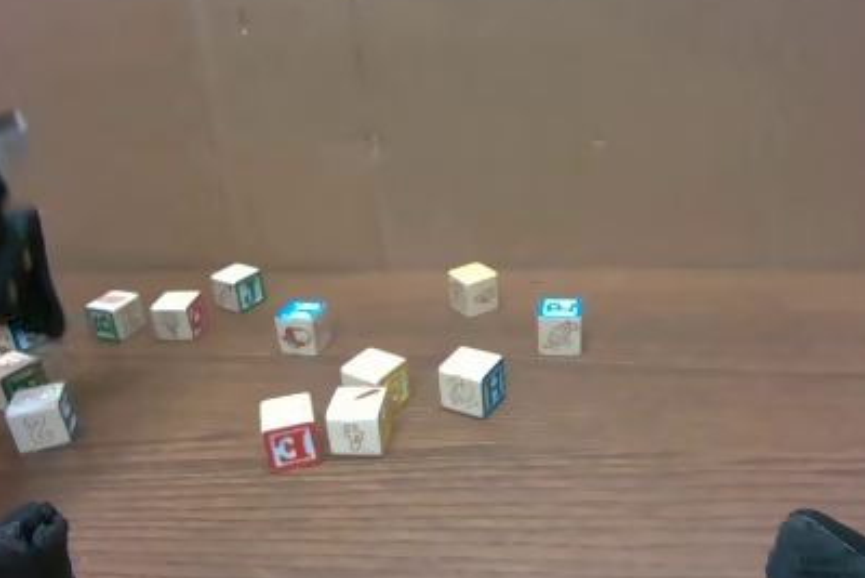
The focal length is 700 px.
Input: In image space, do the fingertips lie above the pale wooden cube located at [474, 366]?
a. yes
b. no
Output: b
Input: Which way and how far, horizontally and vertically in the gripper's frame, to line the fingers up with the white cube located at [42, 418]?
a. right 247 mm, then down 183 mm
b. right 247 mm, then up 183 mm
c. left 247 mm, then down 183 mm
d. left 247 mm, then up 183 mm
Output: c
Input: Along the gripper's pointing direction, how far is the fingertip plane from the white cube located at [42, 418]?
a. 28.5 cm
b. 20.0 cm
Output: a
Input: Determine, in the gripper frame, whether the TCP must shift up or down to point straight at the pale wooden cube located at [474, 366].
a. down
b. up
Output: a
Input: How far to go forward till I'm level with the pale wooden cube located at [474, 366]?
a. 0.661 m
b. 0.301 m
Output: b
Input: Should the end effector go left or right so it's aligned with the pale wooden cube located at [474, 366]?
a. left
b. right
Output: b
